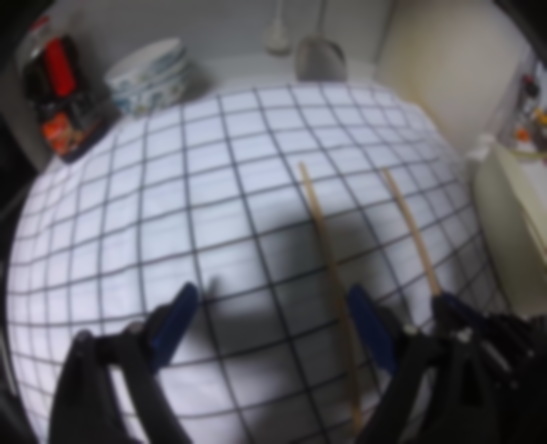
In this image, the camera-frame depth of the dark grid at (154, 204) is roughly 165 millimetres.
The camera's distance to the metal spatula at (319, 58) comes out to 231 millimetres.
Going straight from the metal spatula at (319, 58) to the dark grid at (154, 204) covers 298 millimetres.
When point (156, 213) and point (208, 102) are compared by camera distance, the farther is point (208, 102).
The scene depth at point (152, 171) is 182 millimetres.
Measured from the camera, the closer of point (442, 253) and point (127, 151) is point (442, 253).
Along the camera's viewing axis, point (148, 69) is 151 millimetres out.
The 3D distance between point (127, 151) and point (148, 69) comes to 99 millimetres.
